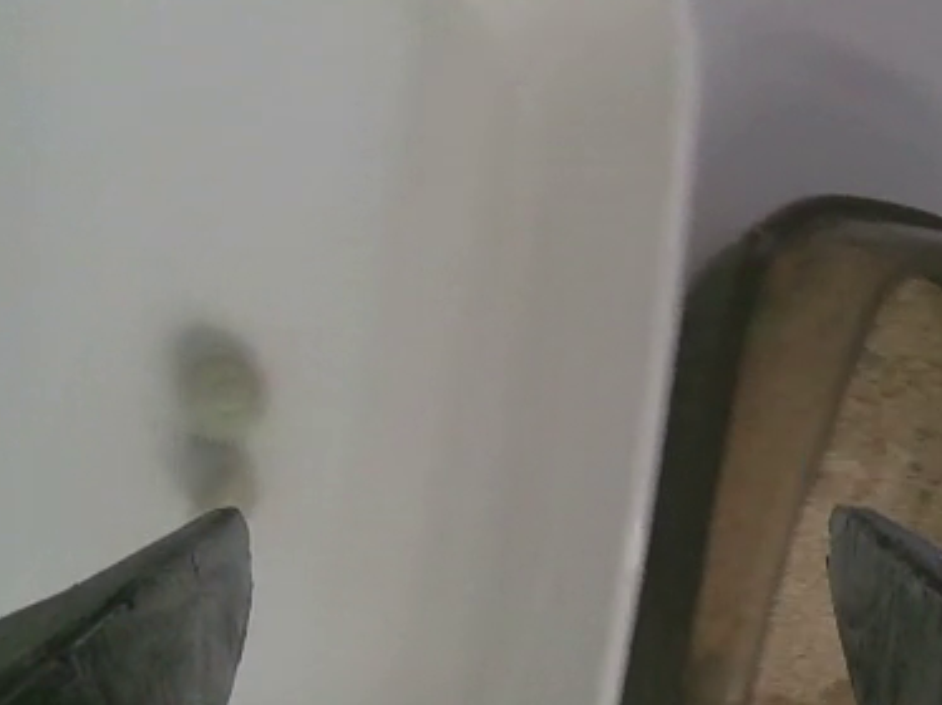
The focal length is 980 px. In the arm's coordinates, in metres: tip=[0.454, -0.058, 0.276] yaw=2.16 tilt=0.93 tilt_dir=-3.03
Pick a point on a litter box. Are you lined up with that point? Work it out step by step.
Litter box: at (306, 81)
Going straight down, the gripper lands at: (190, 414)
Gap right in the image ≈ 0.048 m
Gap up in the image ≈ 0.126 m
Image right, in the arm's axes = (cos(yaw), sin(yaw)) = (cos(2.16), sin(2.16)) = (-0.556, 0.831)
Image up, in the arm's axes = (-sin(yaw), cos(yaw)) = (-0.831, -0.556)
Move = gap right × image right + gap up × image up = 0.048 × (-0.556, 0.831) + 0.126 × (-0.831, -0.556) = (-0.131, -0.030) m
Target = tip + move = (0.454, -0.058) + (-0.131, -0.030) = (0.323, -0.088) m
Length of the move = √((-0.131)² + (-0.030)²) = 0.134 m
Lined up (within 0.02 m)? 0.134 ≥ 0.02, so no
